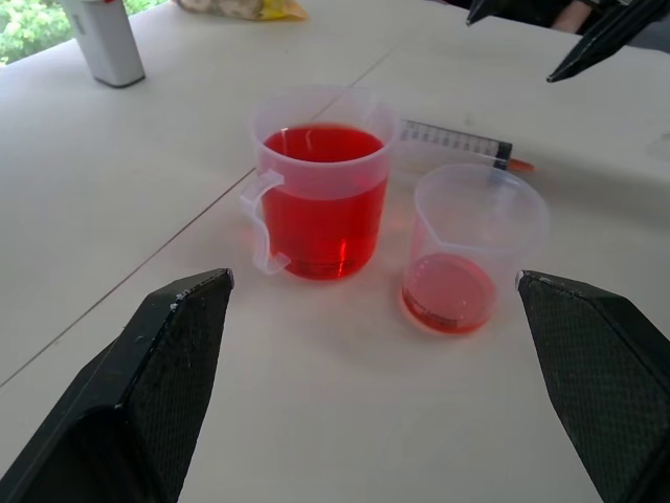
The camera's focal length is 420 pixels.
**Relative to the camera, is the spot at (358, 352) nearer than the spot at (440, 258)?**
Nope

**Relative to the camera, is the spot at (182, 344) nearer than the spot at (1, 330)?**
Yep

**Relative to the camera, is the spot at (621, 25) nearer than the spot at (135, 274)?**
Yep

**In this picture, how far from the camera is the spot at (331, 358)? Spell it out.**
Twenty-five centimetres

**Based on this photo, what's the distance between the spot at (1, 330) and the spot at (135, 274)? Spell it out.**
Eight centimetres

